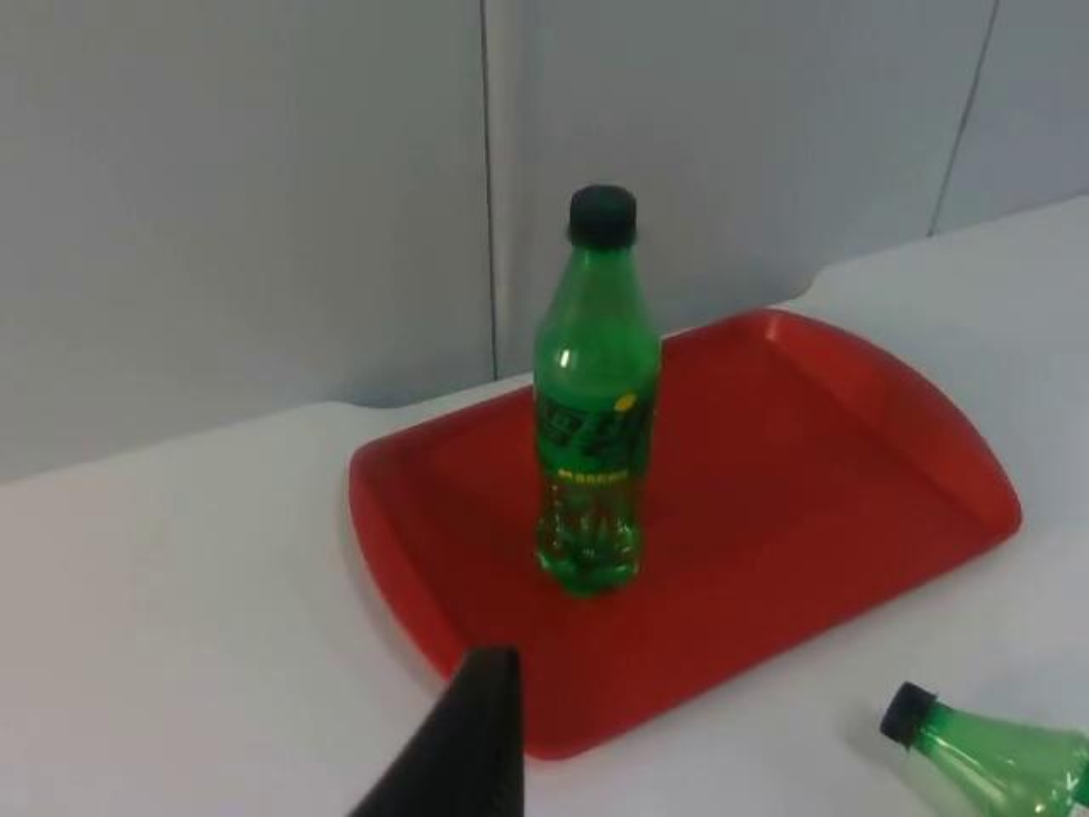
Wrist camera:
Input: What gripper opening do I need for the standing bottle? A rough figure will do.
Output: 0.06 m
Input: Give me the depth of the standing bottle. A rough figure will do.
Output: 0.50 m
